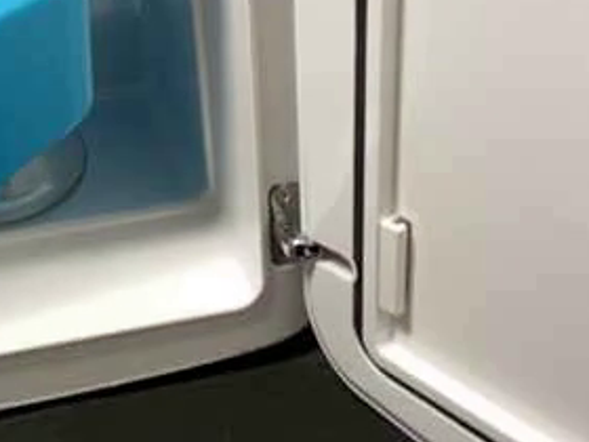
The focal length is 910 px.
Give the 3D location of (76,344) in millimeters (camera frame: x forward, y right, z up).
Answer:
(342, -82, -47)

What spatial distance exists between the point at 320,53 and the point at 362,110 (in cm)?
2.3

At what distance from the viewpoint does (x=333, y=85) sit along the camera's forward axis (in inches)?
11.54

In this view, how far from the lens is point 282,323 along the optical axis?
366 mm

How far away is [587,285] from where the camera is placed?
0.258 meters

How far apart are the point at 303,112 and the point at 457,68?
64 millimetres

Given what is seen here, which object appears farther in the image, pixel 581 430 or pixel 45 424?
pixel 45 424

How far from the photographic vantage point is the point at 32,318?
0.350 m

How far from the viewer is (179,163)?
0.443 meters

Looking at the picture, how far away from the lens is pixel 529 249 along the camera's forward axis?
0.880 feet

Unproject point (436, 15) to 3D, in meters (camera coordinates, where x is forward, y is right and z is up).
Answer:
(0.259, 0.039, 0.057)

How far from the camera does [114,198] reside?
1.380 ft

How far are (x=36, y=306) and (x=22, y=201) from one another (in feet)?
0.263

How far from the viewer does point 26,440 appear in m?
0.337

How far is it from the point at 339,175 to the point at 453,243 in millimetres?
42

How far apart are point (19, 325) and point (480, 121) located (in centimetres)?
18.9

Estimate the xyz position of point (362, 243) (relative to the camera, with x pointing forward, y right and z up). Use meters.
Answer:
(0.310, 0.022, -0.007)

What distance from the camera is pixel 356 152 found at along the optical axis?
0.296m

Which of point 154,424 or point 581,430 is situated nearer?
point 581,430

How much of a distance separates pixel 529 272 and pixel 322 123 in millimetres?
78
